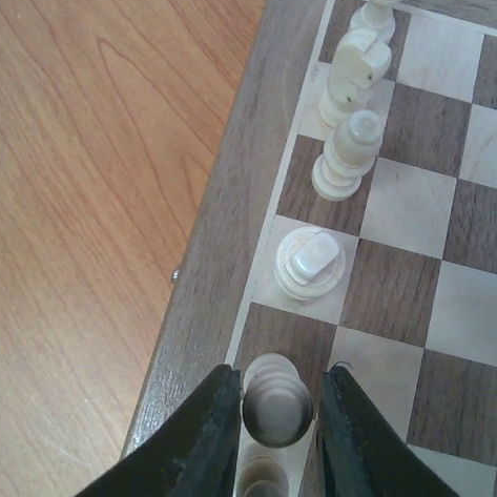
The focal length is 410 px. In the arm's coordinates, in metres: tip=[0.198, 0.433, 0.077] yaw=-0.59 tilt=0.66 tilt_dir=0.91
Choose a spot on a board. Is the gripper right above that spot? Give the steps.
Board: at (461, 315)
Going straight down, the gripper lands at: (283, 390)
Offset right in the picture ≈ 0.062 m
Offset up in the picture ≈ 0.019 m
Picture right, in the arm's axes = (cos(yaw), sin(yaw)) = (cos(-0.59), sin(-0.59)) = (0.831, -0.556)
Picture up, in the arm's axes = (-sin(yaw), cos(yaw)) = (0.556, 0.831)
Move = offset right * picture right + offset up * picture up = 0.062 * (0.831, -0.556) + 0.019 * (0.556, 0.831) = (0.062, -0.019) m
New position = tip + move = (0.198, 0.433) + (0.062, -0.019) = (0.260, 0.414) m
Length of the move = sqrt(0.062^2 + (-0.019)^2) = 0.065 m
Lined up (within 0.02 m)? 0.065 >= 0.02, so no
